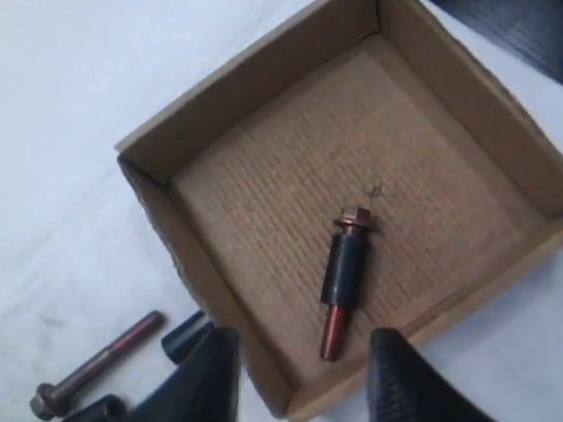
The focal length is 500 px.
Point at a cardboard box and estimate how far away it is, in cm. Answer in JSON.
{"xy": [244, 99], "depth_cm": 26.1}
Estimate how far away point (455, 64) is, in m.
0.23
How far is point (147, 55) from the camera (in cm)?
30.0
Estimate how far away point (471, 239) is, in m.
0.25
